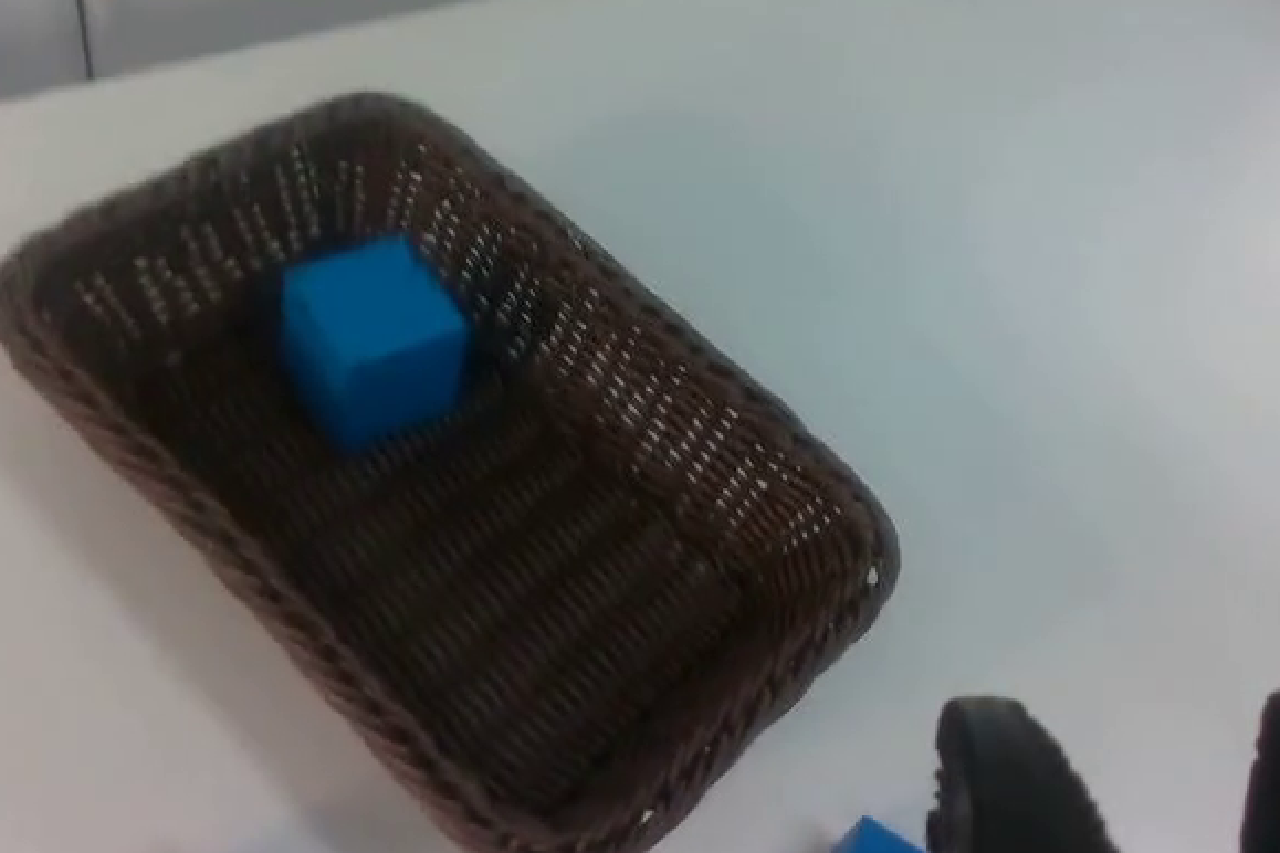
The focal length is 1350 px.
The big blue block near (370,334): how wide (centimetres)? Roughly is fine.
Best guess: 7 centimetres.
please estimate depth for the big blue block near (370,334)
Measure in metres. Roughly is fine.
0.48 metres or so.
